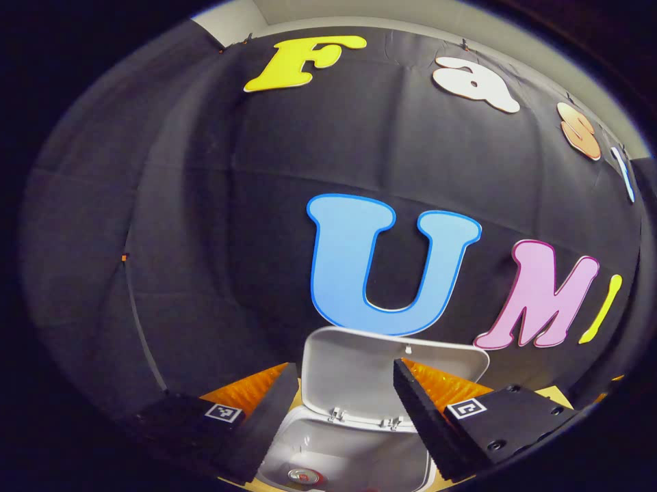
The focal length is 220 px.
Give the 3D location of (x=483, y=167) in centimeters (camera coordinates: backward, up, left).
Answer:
(-32.1, 17.7, -29.5)

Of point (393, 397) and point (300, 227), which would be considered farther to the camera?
point (300, 227)

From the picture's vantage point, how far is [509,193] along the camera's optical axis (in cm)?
31.4

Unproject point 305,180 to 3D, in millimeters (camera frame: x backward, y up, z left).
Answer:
(-398, 142, 45)

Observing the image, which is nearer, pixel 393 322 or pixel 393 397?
pixel 393 397

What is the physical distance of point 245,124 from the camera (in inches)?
16.23

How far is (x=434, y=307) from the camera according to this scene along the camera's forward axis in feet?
1.235

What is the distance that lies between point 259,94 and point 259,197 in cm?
31.4

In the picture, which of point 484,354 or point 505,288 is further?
point 505,288

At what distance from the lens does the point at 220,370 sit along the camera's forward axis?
1.670ft

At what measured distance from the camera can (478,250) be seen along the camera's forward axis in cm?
34.4

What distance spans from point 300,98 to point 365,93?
14.2cm

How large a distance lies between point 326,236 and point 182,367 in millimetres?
621

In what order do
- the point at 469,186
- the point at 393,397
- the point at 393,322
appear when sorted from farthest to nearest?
the point at 393,322 → the point at 469,186 → the point at 393,397

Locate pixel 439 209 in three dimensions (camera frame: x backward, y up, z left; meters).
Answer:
(-0.353, 0.076, -0.197)

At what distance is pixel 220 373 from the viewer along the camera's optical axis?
0.509 metres

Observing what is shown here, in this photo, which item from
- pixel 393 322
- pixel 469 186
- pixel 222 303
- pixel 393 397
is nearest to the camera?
pixel 393 397

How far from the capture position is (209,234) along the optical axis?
1.517ft

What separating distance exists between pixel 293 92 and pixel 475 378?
0.650 m

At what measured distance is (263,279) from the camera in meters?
0.457

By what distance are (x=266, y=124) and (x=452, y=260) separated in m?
0.501

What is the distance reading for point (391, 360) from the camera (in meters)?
0.175

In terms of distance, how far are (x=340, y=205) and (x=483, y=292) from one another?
347 millimetres
